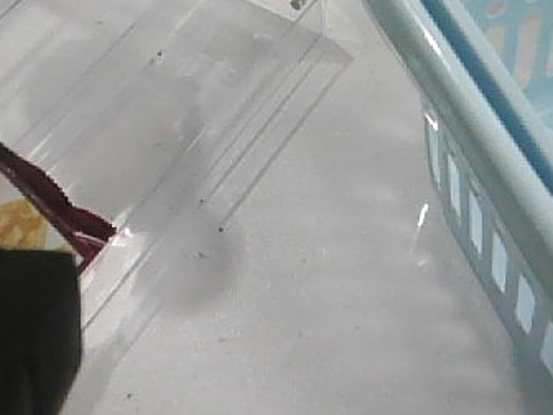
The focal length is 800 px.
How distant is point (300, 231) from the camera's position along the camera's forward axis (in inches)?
15.79

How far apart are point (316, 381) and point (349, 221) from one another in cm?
8.0

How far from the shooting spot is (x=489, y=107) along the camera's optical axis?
20.4cm

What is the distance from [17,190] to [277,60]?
17.4 centimetres

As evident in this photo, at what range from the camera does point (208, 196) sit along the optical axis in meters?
0.417

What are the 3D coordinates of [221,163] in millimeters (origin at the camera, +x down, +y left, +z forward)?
(-23, 29, 425)

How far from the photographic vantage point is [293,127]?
0.431 metres

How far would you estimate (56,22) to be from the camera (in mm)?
488

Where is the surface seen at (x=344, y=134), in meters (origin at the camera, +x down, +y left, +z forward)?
(-0.039, -0.036, 0.425)

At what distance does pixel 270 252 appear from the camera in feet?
1.304

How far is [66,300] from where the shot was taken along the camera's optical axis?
103 millimetres

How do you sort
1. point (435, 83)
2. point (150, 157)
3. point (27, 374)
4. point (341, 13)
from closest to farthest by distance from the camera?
point (27, 374) < point (435, 83) < point (150, 157) < point (341, 13)

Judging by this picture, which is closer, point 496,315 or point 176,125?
point 496,315

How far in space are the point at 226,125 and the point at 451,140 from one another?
230 mm

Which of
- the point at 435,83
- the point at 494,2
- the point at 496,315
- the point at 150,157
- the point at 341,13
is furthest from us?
the point at 341,13

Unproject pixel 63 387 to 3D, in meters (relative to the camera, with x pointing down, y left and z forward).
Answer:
(0.022, 0.026, 0.105)

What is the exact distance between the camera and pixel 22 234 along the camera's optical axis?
0.347 metres

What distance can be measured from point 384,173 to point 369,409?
0.118 meters

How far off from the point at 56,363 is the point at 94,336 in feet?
0.970

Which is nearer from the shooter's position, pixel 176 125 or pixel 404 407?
pixel 404 407

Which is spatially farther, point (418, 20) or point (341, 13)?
point (341, 13)

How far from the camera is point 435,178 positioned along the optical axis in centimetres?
37.5

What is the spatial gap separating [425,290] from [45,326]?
29.9 centimetres
